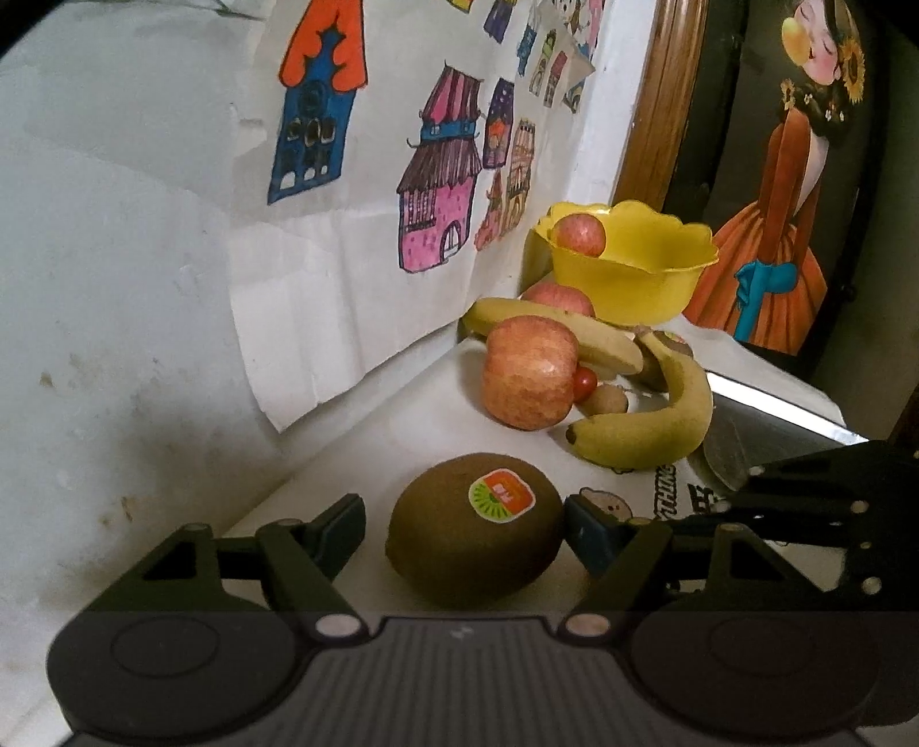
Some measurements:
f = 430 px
Would the kiwi at (467, 541) go between two walls 0.04m apart? Return a boolean.
=> false
What's the z-distance of the kiwi at (467, 541) from the camera? I need it in metres.
=> 0.123m
Find the true width of the large red-streaked apple at (531, 359). I need it in metres.
=> 0.050m
Please tell me whether the large red-streaked apple at (531, 359) or the yellow bowl at (646, 273) is farther from the camera.
=> the yellow bowl
